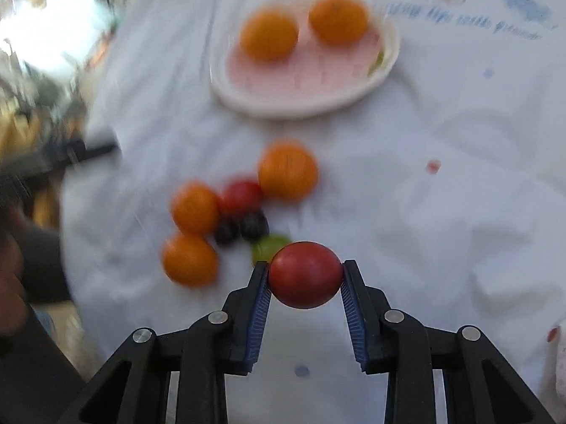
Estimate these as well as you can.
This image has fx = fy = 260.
Is the red tomato at (305, 279) narrow enough relative to a 1 cm gripper opening? Answer yes or no.
No

The plate at (304, 103) stays put while the red tomato at (305, 279) is moved to it. Is that move closer to the camera or farther from the camera?
Farther

Tell me whether the red tomato at (305, 279) needs to go down or up in the image to reach the plate at (304, 103).
Up

